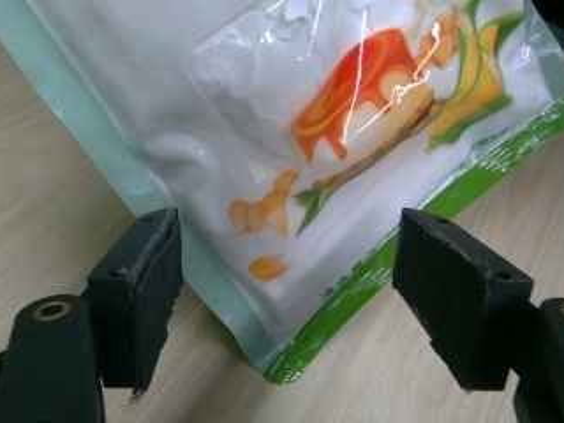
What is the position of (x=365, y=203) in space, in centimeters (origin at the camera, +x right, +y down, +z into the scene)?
(2.3, -0.2, 10.9)

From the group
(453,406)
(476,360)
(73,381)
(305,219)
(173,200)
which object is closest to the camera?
(73,381)

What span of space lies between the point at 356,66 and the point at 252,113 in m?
0.034

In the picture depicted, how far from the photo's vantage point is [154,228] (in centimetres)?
8.1

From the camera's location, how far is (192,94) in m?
0.087

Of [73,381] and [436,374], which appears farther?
[436,374]

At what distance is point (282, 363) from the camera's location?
124 millimetres

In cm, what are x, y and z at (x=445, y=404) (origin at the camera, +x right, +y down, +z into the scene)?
(5.7, 6.8, 13.8)

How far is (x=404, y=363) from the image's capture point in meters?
0.141

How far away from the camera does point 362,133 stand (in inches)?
4.48

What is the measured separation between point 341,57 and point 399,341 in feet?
0.335

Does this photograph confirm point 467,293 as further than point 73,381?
Yes

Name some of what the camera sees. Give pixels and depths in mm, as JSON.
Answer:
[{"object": "starch bag", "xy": [304, 133], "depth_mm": 109}]

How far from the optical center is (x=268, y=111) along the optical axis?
0.104 m

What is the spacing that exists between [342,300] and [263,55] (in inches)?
3.06

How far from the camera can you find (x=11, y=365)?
0.049 metres

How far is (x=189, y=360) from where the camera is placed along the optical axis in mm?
122

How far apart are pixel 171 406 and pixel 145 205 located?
0.065 meters
